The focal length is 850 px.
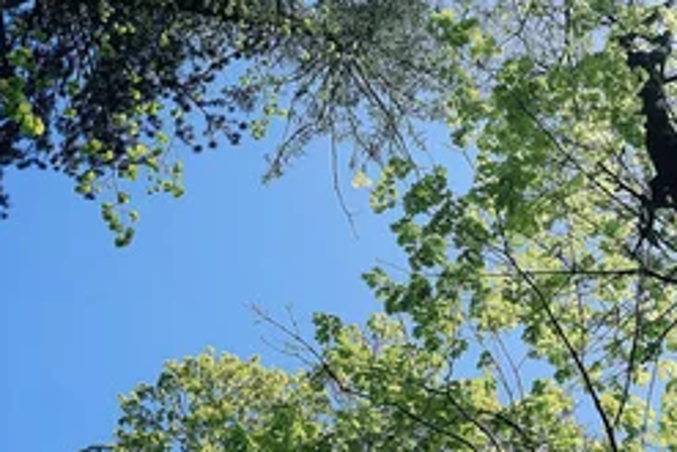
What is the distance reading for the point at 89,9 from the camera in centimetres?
677

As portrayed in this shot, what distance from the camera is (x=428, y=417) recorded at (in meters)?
5.62

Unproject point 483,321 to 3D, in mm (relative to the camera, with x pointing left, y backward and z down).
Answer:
(-991, -5702, 639)

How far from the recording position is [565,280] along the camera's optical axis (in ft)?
16.7

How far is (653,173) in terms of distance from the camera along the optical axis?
211 inches

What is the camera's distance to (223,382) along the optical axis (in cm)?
1152

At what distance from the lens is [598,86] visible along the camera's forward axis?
13.5 feet

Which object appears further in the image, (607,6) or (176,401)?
(176,401)

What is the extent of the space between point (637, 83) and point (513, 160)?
804mm

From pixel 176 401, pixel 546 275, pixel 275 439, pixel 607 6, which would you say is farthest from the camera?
pixel 176 401

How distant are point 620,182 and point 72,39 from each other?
4.61m

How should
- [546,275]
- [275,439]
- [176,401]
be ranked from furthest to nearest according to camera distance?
[176,401] > [275,439] > [546,275]

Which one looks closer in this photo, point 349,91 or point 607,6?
point 607,6

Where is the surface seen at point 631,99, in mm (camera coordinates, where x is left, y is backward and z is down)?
(-1486, -4099, -635)

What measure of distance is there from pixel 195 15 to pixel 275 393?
569 centimetres

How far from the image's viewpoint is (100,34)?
21.1 feet

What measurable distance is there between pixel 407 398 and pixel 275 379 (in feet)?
20.7

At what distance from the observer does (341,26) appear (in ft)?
23.4

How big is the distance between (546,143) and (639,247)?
4.84 ft

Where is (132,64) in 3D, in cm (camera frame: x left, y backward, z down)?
(159, -695, -129)

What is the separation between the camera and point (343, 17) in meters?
7.20

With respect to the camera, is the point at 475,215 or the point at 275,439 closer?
the point at 475,215

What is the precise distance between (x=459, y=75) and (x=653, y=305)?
190 centimetres
